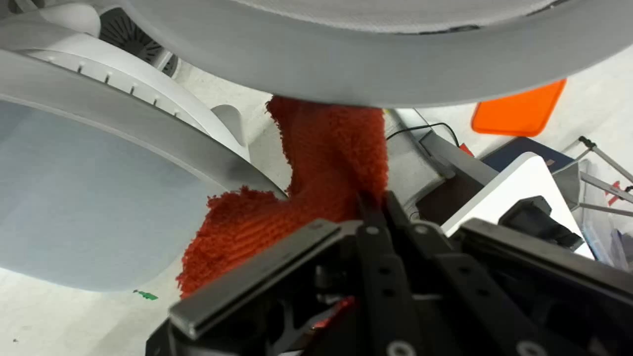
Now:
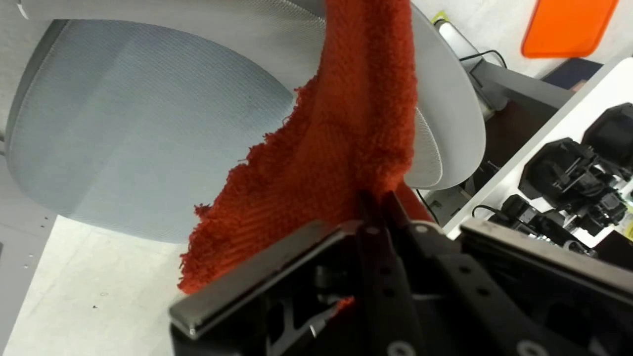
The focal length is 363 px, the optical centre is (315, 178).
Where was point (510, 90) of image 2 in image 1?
[452, 164]
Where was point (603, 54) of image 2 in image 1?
[549, 136]
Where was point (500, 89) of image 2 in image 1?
[446, 161]
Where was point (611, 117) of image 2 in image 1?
[524, 208]
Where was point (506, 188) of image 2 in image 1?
hidden
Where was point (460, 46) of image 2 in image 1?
[411, 116]
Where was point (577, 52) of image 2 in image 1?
[525, 132]
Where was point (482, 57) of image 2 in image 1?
[432, 129]
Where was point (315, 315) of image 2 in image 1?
on the gripper
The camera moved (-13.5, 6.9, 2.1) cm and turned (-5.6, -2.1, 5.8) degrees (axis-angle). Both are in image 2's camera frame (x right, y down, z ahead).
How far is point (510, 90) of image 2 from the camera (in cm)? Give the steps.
Same point in image 1: (452, 164)
Lens distortion: small
With the camera's turn undone = (452, 164) rotated by (5.6, 2.1, -5.8) degrees = (465, 113)
Shift in x = 465 − 510 = -45 px
Pixels from centre = 465 − 315 = 150 px
Depth = (focal length × move right − pixels from centre × move ahead) / shift = (363 × (-13.5) − 150 × 2.1) / (-45) = (-4900.5 − 315) / (-45) = -5215.5 / (-45) = 115.9 cm
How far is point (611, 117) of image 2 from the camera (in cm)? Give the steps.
Same point in image 1: (524, 208)
Lens distortion: small
With the camera's turn undone = (524, 208) rotated by (5.6, 2.1, -5.8) degrees = (542, 150)
Shift in x = 542 − 611 = -69 px
Pixels from centre = 542 − 315 = 227 px
Depth = (focal length × move right − pixels from centre × move ahead) / shift = (363 × (-13.5) − 227 × 2.1) / (-69) = (-4900.5 − 476.7) / (-69) = -5377.2 / (-69) = 77.9 cm
